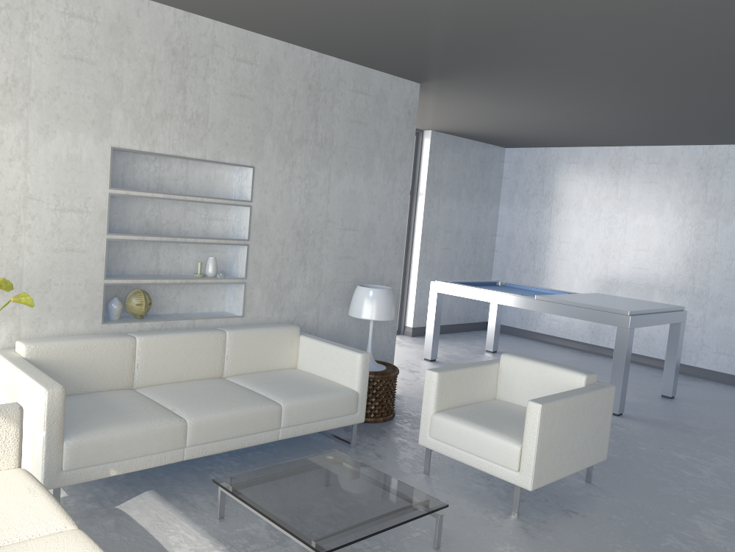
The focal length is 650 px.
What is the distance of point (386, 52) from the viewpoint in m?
4.30

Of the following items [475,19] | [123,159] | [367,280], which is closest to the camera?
[475,19]

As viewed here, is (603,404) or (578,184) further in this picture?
(578,184)

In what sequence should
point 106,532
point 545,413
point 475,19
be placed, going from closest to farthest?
point 106,532, point 545,413, point 475,19

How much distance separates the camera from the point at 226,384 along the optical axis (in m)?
3.79

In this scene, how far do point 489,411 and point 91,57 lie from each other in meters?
2.89

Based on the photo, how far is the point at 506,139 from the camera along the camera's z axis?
7.98 meters

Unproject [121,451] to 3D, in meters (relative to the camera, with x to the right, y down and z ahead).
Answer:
(-1.11, 0.79, 2.94)

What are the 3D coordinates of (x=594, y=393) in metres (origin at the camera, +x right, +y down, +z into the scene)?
(1.23, 0.63, 3.52)

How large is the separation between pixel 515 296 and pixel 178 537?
3.94 metres

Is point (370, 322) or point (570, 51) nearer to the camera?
point (570, 51)

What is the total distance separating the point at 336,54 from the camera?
4.46m

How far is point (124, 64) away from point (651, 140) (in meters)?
5.58

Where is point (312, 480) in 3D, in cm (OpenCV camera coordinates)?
(-25, 94, 301)

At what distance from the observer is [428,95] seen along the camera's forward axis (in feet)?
18.4

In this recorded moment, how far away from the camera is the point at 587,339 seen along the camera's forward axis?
7982 millimetres

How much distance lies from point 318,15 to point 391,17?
41cm

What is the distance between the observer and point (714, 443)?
15.6ft

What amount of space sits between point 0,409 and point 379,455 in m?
2.16

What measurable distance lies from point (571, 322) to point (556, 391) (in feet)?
15.2

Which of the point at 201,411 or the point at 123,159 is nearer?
the point at 201,411

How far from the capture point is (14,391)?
9.84ft

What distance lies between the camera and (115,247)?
3.88m
